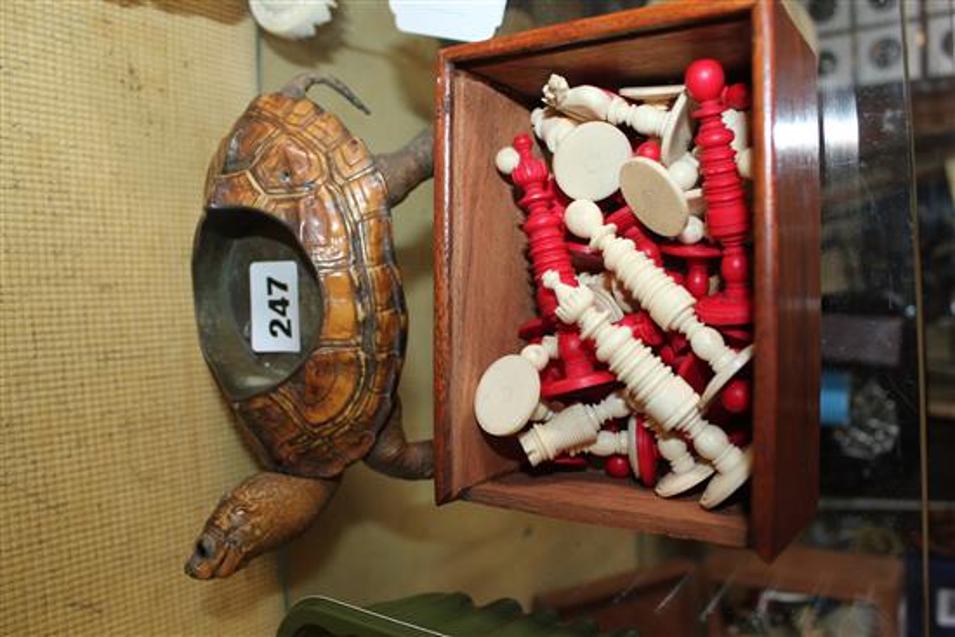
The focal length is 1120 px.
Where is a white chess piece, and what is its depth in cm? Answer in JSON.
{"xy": [655, 387], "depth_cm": 38.0}
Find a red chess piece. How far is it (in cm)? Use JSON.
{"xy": [721, 195], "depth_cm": 37.5}
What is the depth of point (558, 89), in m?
0.413
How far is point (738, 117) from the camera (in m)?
0.389
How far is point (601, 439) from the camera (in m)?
0.426
